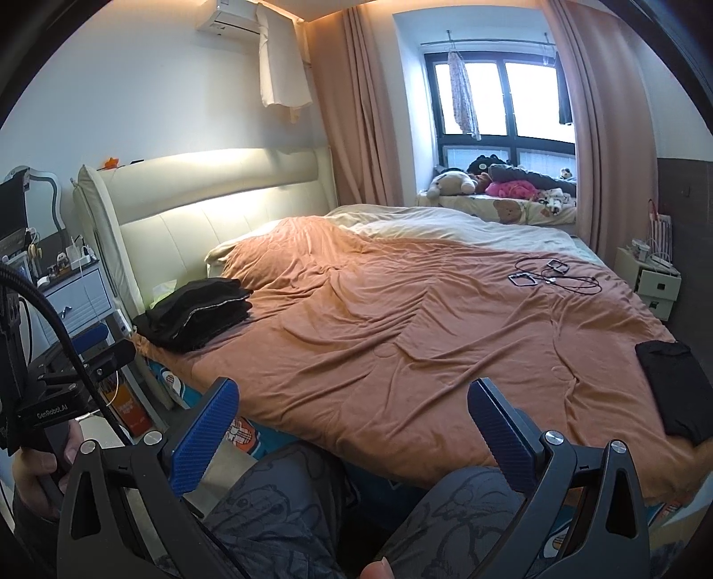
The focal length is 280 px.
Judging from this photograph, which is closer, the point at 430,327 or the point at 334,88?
the point at 430,327

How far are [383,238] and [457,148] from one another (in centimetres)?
171.3

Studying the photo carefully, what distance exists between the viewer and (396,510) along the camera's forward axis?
0.418 metres

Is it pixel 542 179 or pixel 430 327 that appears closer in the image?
pixel 430 327

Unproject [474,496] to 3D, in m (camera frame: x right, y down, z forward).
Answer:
(0.135, 0.216, 0.229)

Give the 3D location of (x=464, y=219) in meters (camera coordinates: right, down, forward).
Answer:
(0.644, -0.465, 1.455)

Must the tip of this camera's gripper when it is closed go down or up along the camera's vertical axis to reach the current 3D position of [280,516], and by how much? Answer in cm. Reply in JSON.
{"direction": "down", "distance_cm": 25.5}

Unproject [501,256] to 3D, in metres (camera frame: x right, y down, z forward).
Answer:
(0.628, -0.188, 1.035)

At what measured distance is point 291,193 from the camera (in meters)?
1.704

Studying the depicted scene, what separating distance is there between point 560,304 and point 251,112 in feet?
6.330

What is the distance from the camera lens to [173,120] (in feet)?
3.236

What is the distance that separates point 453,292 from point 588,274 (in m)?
0.579

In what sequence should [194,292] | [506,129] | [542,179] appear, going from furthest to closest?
1. [506,129]
2. [542,179]
3. [194,292]

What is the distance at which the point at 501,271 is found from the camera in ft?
2.954

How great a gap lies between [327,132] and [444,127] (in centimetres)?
121.5

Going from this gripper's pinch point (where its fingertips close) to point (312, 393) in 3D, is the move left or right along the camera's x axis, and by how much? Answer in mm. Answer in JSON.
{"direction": "left", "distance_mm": 72}

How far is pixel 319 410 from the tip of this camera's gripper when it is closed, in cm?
35.4

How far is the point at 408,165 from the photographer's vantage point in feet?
5.951

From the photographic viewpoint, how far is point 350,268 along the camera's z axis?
108.7 cm

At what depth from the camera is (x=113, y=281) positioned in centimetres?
77.8

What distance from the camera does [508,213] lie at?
1.591m

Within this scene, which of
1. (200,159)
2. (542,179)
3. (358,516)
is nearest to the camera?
(358,516)

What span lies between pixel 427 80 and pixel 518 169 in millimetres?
1334

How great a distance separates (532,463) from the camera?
6.2 cm

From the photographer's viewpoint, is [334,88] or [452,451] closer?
[452,451]

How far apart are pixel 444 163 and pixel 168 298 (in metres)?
2.605

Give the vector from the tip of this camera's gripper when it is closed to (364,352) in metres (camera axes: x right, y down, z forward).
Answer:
(0.027, 0.073, 0.467)
